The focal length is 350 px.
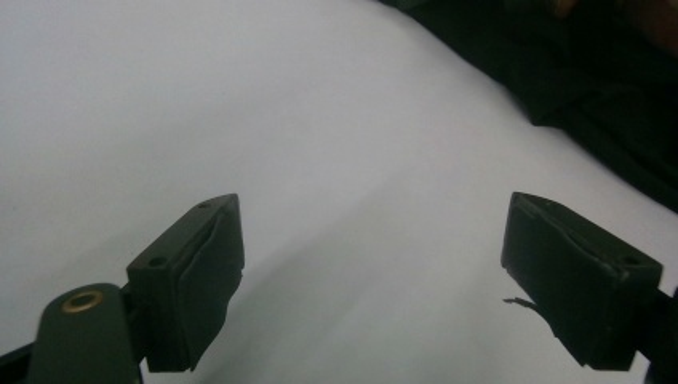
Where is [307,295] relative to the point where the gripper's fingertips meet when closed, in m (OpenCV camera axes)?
(-0.021, 0.031, 0.016)

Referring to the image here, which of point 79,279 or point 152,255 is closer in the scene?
point 152,255

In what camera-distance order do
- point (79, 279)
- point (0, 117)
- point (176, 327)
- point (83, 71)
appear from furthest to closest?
point (83, 71)
point (0, 117)
point (79, 279)
point (176, 327)

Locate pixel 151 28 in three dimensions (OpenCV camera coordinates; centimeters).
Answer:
(-10.0, -8.7, 18.3)

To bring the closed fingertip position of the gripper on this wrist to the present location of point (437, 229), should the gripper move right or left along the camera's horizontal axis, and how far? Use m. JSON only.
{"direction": "right", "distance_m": 0.035}

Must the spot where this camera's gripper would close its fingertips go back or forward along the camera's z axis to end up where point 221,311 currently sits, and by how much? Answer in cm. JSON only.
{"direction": "back", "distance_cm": 3.2}

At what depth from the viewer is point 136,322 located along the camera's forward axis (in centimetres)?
6.0

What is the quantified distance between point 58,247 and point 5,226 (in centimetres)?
1.9

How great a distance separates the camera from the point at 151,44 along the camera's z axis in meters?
0.177

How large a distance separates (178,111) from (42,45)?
7.1 centimetres

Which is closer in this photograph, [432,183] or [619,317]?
[619,317]

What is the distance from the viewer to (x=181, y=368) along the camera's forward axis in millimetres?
66

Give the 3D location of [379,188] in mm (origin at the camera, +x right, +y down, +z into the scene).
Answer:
(19, -2, 163)

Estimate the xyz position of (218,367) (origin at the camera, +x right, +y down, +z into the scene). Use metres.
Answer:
(-0.039, 0.056, 0.111)

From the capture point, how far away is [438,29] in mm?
243

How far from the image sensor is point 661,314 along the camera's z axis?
0.062m

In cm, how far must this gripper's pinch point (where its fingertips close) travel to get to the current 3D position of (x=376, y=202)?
4.6

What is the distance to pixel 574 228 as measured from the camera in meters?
0.076

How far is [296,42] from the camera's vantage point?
20.4cm

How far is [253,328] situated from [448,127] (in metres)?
0.146

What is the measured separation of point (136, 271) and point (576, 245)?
0.282 ft

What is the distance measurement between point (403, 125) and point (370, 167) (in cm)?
3.7

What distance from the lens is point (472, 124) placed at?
20.3 cm

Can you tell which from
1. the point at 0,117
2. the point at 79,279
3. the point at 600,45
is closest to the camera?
the point at 79,279

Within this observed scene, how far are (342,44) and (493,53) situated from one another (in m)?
0.104

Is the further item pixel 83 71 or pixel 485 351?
pixel 83 71

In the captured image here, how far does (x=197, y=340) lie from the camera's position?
0.069 m
